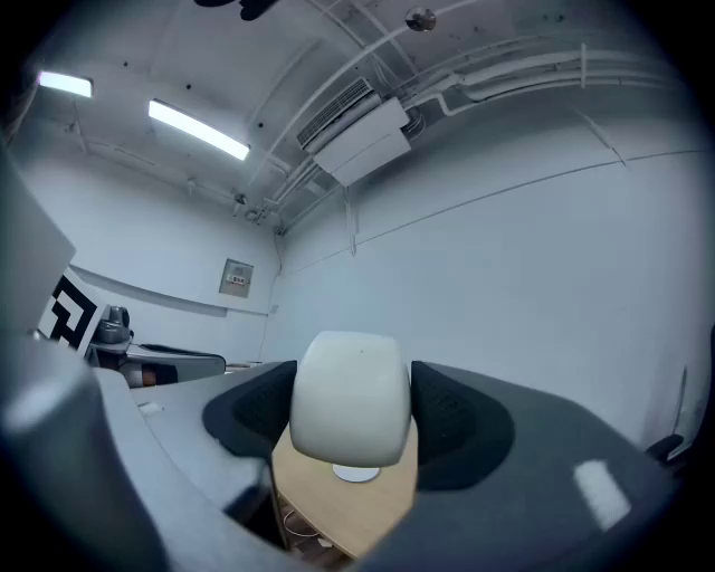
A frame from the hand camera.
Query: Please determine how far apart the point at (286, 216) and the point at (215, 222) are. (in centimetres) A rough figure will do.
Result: 105
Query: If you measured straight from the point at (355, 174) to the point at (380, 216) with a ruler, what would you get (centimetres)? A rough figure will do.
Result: 49
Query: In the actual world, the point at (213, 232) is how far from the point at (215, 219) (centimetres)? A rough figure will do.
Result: 21
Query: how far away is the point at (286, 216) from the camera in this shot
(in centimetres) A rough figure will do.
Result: 238
